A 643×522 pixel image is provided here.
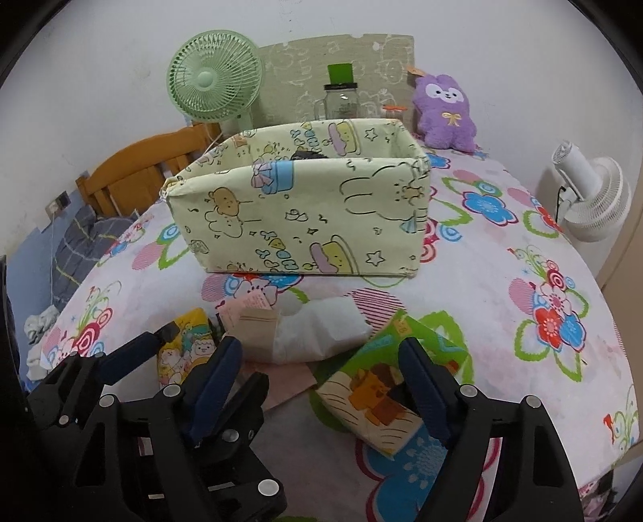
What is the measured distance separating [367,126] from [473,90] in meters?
0.50

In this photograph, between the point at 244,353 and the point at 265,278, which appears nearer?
the point at 244,353

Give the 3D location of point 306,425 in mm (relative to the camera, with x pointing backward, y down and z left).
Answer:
(-122, 86, 8)

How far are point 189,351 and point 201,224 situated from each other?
96 millimetres

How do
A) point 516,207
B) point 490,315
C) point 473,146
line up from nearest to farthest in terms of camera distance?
point 490,315 < point 516,207 < point 473,146

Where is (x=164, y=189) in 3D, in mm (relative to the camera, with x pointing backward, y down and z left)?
(-154, -66, 118)

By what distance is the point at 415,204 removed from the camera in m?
0.14

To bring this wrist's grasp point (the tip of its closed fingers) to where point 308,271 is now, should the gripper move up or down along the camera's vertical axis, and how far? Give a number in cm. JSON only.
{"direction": "up", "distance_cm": 4.0}

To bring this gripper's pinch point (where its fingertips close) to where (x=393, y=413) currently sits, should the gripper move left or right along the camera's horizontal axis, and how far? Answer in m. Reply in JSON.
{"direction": "right", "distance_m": 0.034}

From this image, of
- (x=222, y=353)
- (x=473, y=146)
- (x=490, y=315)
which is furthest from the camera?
(x=473, y=146)

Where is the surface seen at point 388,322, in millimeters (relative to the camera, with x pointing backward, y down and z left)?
(-140, 28, -41)

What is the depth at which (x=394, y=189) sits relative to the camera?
13.7 centimetres

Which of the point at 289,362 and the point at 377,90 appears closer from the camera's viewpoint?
the point at 289,362

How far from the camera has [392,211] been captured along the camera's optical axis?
14.9 centimetres

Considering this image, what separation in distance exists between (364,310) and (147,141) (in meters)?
0.91

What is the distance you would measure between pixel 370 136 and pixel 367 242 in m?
0.15

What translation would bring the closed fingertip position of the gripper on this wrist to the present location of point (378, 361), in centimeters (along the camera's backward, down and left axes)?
(0.8, 0.8, -3.0)

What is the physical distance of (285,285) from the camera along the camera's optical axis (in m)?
0.20

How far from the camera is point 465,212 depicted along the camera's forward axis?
25.2 cm

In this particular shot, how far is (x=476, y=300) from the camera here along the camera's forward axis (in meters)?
0.17

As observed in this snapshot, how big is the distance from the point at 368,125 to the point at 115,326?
0.35m

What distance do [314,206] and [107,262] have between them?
0.36 m

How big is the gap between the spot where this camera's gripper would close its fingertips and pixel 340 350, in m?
0.02

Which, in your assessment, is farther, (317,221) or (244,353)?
(317,221)

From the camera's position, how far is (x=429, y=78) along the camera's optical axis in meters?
0.40

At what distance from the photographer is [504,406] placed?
5.8cm

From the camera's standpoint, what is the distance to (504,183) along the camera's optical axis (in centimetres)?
30.8
